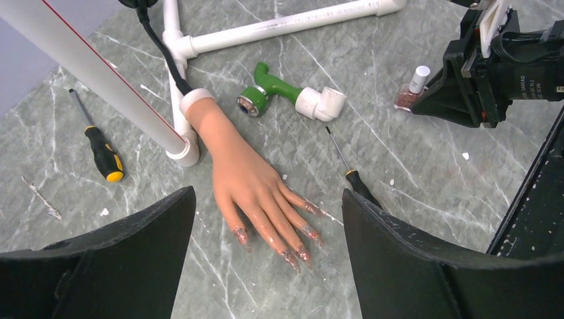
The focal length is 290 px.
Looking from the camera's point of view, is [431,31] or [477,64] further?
[431,31]

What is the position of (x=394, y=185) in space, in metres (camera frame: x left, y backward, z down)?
(-0.149, -0.378, 0.032)

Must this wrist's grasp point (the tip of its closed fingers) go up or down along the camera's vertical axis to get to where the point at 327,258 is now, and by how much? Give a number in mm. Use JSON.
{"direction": "down", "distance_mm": 103}

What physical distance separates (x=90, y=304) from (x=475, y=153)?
44.2 cm

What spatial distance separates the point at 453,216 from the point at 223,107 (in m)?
0.351

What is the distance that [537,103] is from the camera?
0.397 metres

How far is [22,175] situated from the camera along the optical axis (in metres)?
0.434

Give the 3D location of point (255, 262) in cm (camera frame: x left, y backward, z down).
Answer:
(3.3, -36.2, 12.7)

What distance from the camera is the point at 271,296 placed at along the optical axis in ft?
1.141

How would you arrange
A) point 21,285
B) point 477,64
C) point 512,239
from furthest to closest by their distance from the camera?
point 512,239
point 477,64
point 21,285

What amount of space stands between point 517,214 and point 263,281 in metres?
0.325

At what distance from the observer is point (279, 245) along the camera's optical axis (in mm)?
331

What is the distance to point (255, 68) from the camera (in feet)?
1.443

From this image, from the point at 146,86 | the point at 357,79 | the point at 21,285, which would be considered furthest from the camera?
the point at 146,86

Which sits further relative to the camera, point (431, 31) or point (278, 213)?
point (431, 31)

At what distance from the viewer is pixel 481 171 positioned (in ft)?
1.226

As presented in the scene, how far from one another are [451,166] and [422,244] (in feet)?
1.159

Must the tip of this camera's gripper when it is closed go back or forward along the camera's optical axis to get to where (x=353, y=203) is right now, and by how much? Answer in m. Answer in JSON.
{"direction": "back", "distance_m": 0.023}

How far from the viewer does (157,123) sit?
301 mm

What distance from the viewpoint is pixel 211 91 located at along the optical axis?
452 mm

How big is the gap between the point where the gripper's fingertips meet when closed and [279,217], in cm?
20.7

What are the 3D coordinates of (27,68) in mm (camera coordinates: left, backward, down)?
(418, -468, -153)

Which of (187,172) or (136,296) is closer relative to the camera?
(136,296)

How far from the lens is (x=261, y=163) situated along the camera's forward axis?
37.2 centimetres

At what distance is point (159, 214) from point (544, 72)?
29.0 centimetres

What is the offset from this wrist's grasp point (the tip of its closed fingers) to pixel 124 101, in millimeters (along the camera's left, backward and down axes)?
(132, -100, -70)

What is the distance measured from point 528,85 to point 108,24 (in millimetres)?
624
